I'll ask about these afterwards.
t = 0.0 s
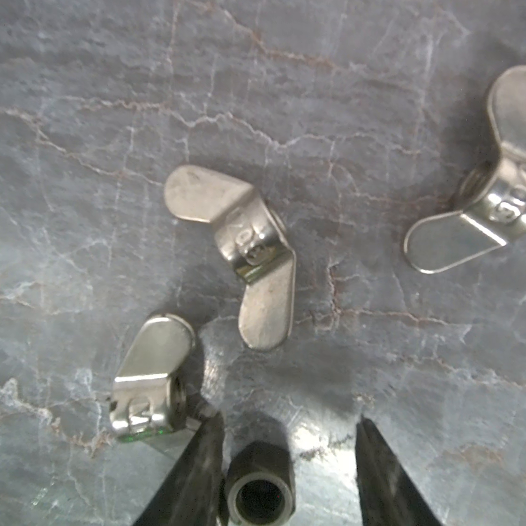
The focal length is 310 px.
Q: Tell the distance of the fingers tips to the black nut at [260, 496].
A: Approx. 0.024m
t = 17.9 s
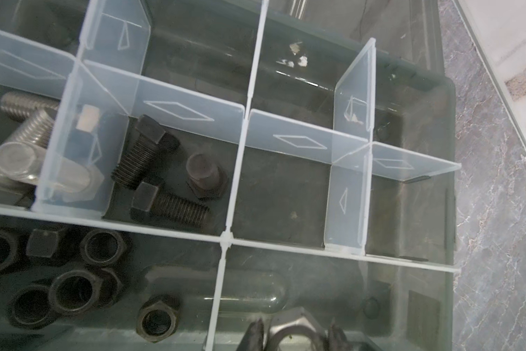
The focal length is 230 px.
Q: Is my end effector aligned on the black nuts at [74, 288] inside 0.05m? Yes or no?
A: No
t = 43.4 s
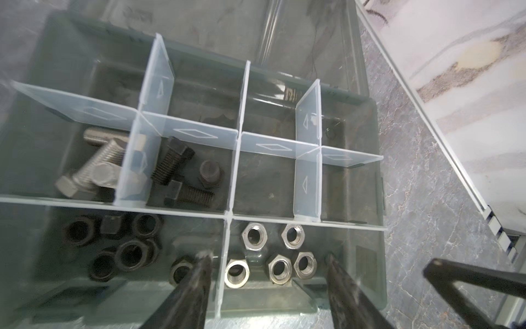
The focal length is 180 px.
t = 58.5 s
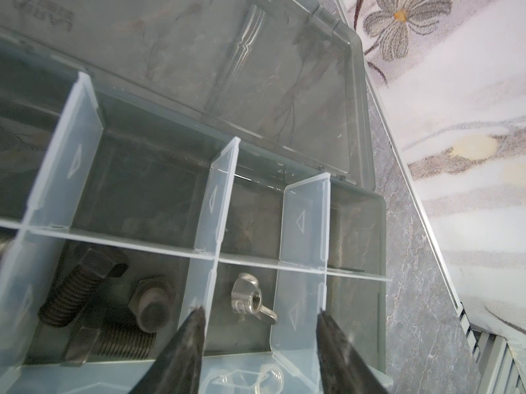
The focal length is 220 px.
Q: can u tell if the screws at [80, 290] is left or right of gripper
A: Left
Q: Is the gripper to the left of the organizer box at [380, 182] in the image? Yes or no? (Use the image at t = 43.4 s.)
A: Yes
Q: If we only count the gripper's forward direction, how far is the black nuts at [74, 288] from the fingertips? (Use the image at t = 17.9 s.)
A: Approx. 0.028m
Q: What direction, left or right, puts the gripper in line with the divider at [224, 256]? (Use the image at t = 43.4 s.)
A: Left
